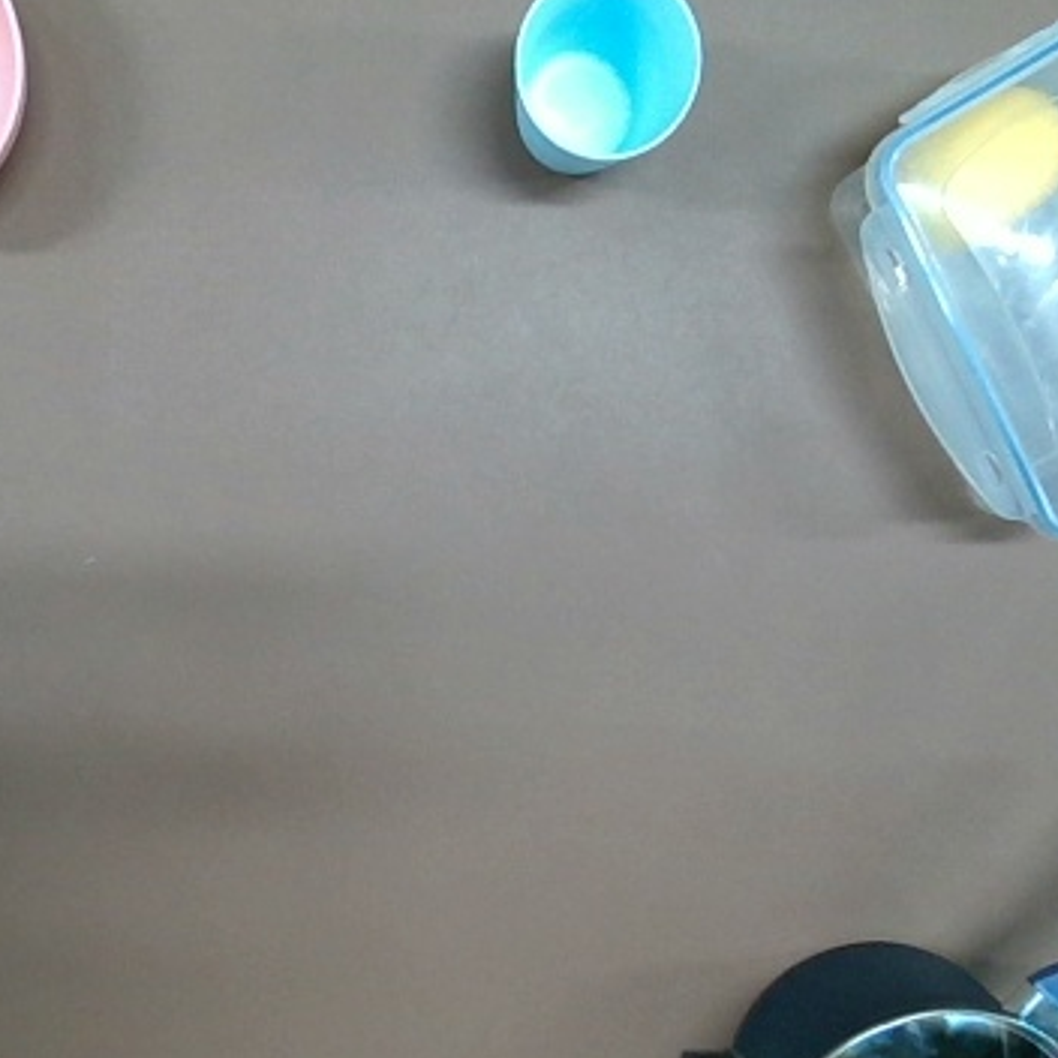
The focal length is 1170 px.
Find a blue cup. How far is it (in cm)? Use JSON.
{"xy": [608, 52], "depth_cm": 53.0}
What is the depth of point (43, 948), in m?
0.624
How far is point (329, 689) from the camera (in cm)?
60.0
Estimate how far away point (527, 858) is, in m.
0.620
